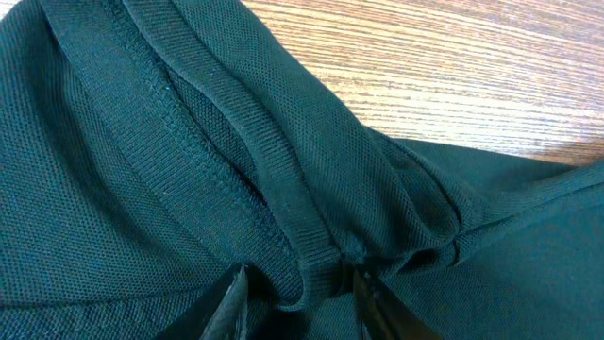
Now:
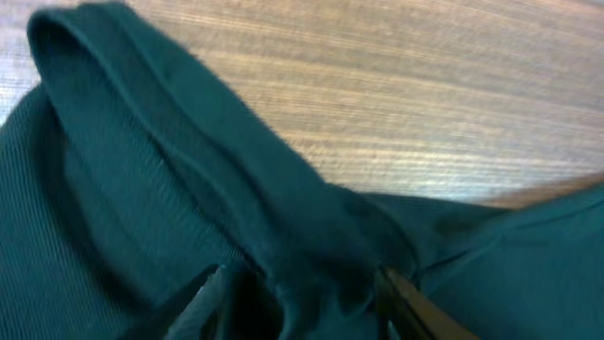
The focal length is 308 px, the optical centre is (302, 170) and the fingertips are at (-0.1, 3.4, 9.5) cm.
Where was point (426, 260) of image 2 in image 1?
[469, 223]
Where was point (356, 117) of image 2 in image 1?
[389, 53]
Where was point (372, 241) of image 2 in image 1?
[411, 197]
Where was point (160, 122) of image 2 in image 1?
[169, 44]
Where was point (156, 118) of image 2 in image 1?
[164, 39]
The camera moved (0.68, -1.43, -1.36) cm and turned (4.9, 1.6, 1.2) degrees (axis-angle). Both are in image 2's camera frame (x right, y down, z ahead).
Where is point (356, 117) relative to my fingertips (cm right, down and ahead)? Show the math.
Same point in image 1: (389, 53)
Lens distortion: small
With the camera's turn undone = (389, 53) rotated by (-4.9, -1.6, -1.2) degrees = (375, 81)
Disparity in y = 81 - 117 = -36 px
Pixels from centre = 81 - 170 = -89 px
Depth = (focal length * move down - pixels from centre * move ahead) / disparity = (308 * (-1.43) - (-89) * (-1.36)) / (-36) = (-440.44 - 121.04) / (-36) = -561.48 / (-36) = 15.6 cm
Right of the camera = (x - centre x) * depth / focal length = (356 - 302) * 15.6 / 308 = 2.7 cm
Down from the camera = (y - centre y) * depth / focal length = (117 - 170) * 15.6 / 308 = -2.7 cm
Offset = (right, down, depth) - fingertips = (2.7, -2.7, 15.6) - (-0.1, 3.4, 9.5) = (2.8, -6.1, 6.1) cm
Between the fingers? no
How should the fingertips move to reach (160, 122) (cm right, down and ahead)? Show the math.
Same point in image 1: (169, 44)
Lens distortion: small
With the camera's turn undone = (169, 44) rotated by (-4.9, -1.6, -1.2) degrees = (161, 75)
Disparity in y = 75 - 122 = -47 px
Pixels from centre = 75 - 170 = -95 px
Depth = (focal length * move down - pixels from centre * move ahead) / disparity = (308 * (-1.43) - (-95) * (-1.36)) / (-47) = (-440.44 - 129.2) / (-47) = -569.64 / (-47) = 12.1 cm
Right of the camera = (x - centre x) * depth / focal length = (160 - 302) * 12.1 / 308 = -5.6 cm
Down from the camera = (y - centre y) * depth / focal length = (122 - 170) * 12.1 / 308 = -1.9 cm
Offset = (right, down, depth) - fingertips = (-5.6, -1.9, 12.1) - (-0.1, 3.4, 9.5) = (-5.5, -5.3, 2.6) cm
Between the fingers? no
